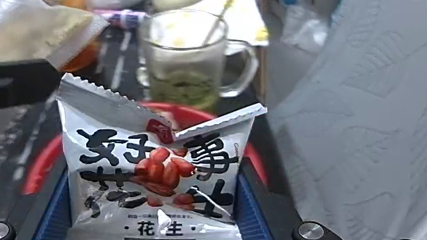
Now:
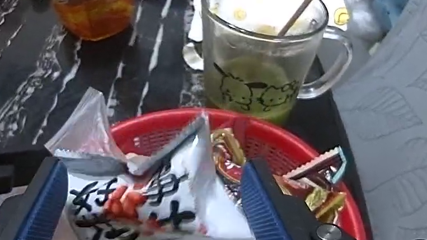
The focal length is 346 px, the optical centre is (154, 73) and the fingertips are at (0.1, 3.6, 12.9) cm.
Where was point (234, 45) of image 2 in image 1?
[164, 59]
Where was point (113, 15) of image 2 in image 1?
[82, 52]
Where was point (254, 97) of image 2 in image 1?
[181, 94]
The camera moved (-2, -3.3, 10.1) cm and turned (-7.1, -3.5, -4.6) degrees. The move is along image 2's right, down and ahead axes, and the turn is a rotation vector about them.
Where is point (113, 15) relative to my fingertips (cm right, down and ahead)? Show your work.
In image 1: (82, 52)
Lens distortion: too large to triangulate
Depth: about 35.7 cm
Right of the camera = (x - centre x) * depth / focal length = (113 - 154) * 35.7 / 346 = -4.2 cm
Down from the camera = (y - centre y) * depth / focal length = (15 - 73) * 35.7 / 346 = -6.0 cm
Offset = (right, down, depth) - fingertips = (-4.2, -6.0, 35.7) - (0.1, 3.6, 12.9) = (-4.3, -9.6, 22.8) cm
Would closing now pinch that exact spot? no
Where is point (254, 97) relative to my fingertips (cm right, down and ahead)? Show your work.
In image 1: (181, 94)
Lens distortion: small
With the camera's turn undone = (181, 94) rotated by (7.1, 3.5, 4.6) degrees = (202, 54)
Shift in x = 202 - 254 = -52 px
Pixels from centre = 202 - 154 = 48 px
Depth = (focal length * move right - pixels from centre * move ahead) / shift = (346 * (-2) - 48 * 10.1) / (-52) = (-692 - 484.8) / (-52) = -1176.8 / (-52) = 22.6 cm
Right of the camera: about 6.8 cm
Down from the camera: about 1.6 cm
Offset = (right, down, depth) - fingertips = (6.8, 1.6, 22.6) - (0.1, 3.6, 12.9) = (6.7, -2.0, 9.7) cm
Would closing now pinch that exact spot? no
